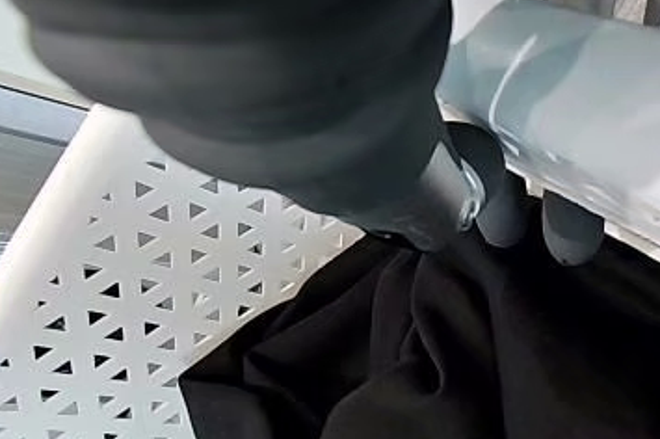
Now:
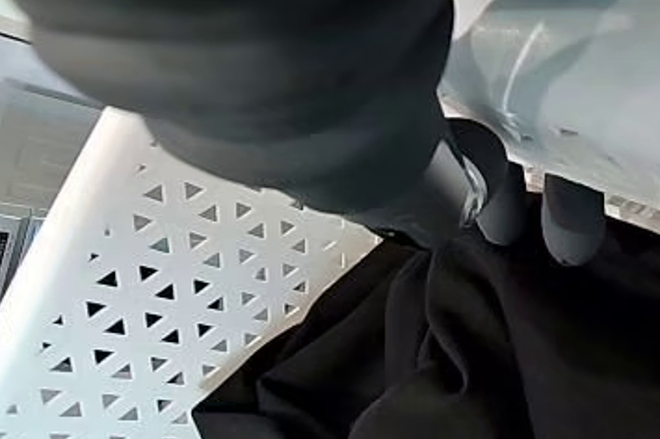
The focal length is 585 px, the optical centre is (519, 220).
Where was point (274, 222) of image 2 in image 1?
hidden
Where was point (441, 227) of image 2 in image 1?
on the gripper
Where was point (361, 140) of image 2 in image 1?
on the gripper
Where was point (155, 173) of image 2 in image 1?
out of view
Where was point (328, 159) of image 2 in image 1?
on the gripper
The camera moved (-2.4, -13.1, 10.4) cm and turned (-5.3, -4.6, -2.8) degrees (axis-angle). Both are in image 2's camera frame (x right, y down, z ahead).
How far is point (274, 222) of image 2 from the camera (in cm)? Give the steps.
Match in image 1: hidden, so can't triangulate
Depth by eye ~ 20.4 cm
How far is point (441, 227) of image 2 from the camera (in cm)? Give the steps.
Match in image 1: it moves with the camera, so can't triangulate
Depth by eye ~ 10.1 cm
